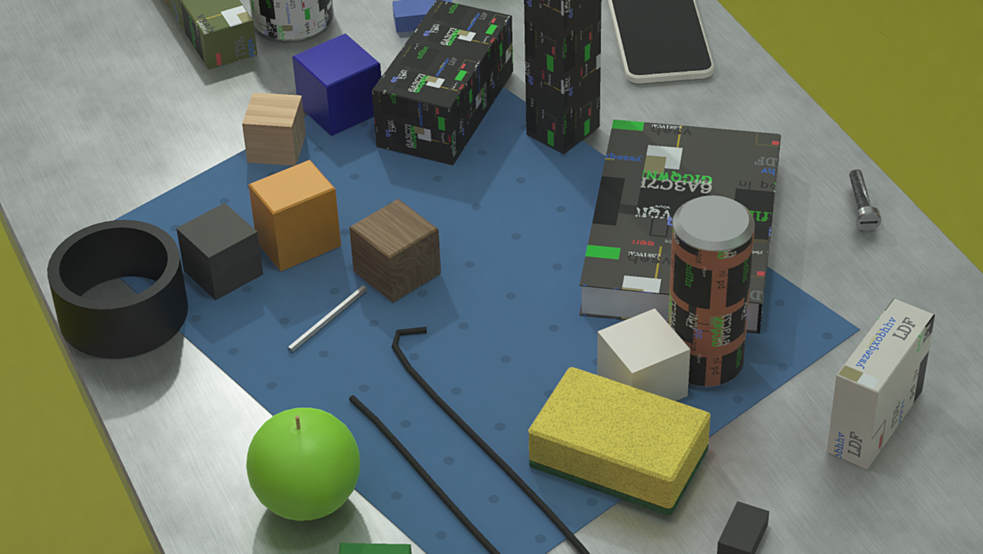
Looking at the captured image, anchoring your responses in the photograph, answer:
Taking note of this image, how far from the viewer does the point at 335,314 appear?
58.05 inches

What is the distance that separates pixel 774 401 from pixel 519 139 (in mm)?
332

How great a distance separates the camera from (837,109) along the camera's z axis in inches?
104.08

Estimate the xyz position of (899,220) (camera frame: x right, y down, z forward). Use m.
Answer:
(0.303, -0.042, 1.539)

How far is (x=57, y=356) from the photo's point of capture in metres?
2.35

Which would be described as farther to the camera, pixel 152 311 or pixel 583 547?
pixel 152 311

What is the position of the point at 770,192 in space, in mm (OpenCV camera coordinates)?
(205, -62, 1519)

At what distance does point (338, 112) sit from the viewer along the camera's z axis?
161.5 cm

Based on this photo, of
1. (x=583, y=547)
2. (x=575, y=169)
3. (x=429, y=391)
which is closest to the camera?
(x=583, y=547)

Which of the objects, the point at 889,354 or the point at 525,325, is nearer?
the point at 889,354

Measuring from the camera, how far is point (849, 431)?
134.7 cm

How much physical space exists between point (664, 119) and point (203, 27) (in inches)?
14.98

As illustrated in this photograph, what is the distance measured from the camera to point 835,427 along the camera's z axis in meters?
1.35

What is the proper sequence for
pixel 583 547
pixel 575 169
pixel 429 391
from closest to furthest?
pixel 583 547 < pixel 429 391 < pixel 575 169

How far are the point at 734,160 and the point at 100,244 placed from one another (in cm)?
47.0

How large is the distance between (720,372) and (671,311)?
56 millimetres

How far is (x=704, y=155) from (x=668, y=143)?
0.098 ft

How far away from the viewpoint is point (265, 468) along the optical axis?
4.270 feet

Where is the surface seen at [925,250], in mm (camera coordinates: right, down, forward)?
(317, -19, 1514)

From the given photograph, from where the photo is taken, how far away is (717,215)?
1.34m

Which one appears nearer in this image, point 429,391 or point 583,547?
point 583,547

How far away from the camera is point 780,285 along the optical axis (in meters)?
1.49

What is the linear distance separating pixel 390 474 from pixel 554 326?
176 mm
